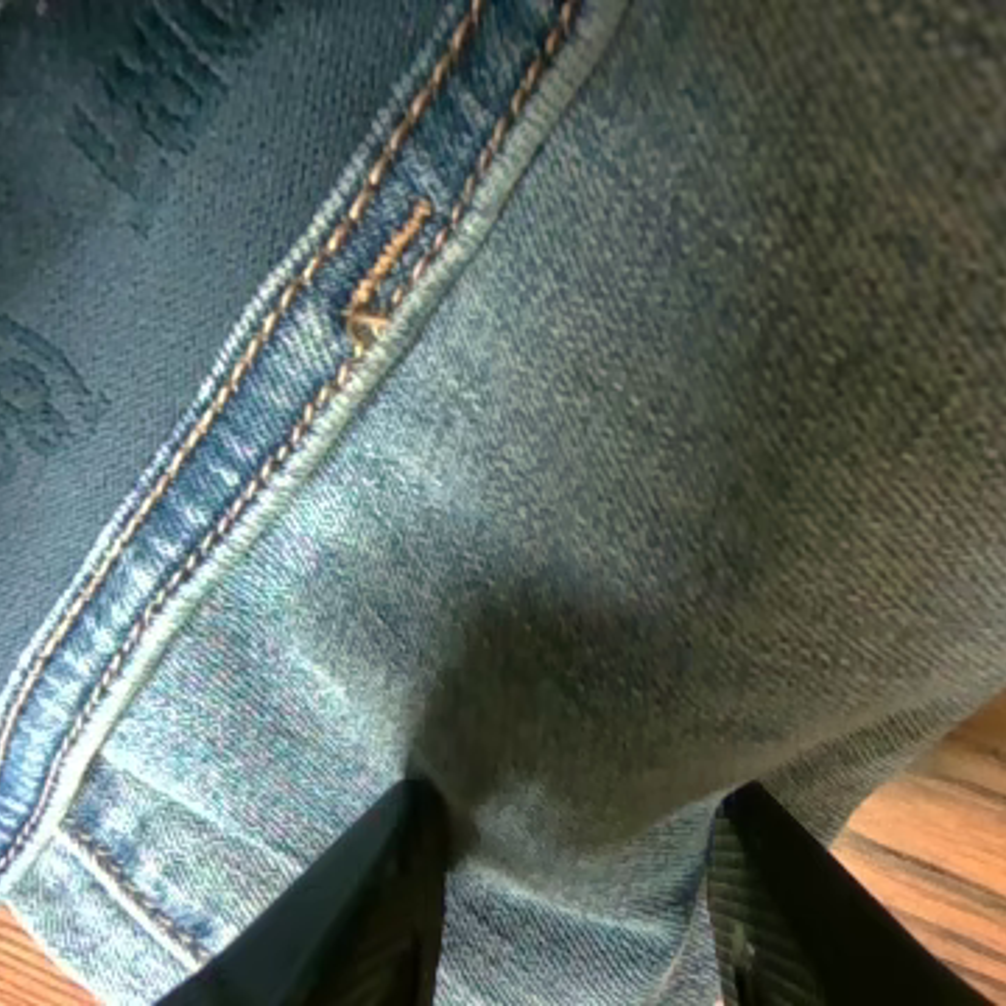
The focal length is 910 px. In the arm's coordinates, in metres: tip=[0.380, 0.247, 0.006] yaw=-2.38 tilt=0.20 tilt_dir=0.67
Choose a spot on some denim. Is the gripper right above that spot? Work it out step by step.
Denim: at (769, 311)
Going straight down, the gripper lands at: (580, 800)
Offset right in the picture ≈ 0.016 m
Offset up in the picture ≈ 0.054 m
Picture right, in the arm's axes = (cos(yaw), sin(yaw)) = (cos(-2.38), sin(-2.38)) = (-0.724, -0.690)
Picture up, in the arm's axes = (-sin(yaw), cos(yaw)) = (0.690, -0.724)
Move = offset right * picture right + offset up * picture up = 0.016 * (-0.724, -0.690) + 0.054 * (0.690, -0.724) = (0.026, -0.050) m
Goal = tip + move = (0.380, 0.247) + (0.026, -0.050) = (0.406, 0.197) m
Length of the move = sqrt(0.026^2 + (-0.050)^2) = 0.056 m
Lined up (within 0.02 m)? 0.056 >= 0.02, so no
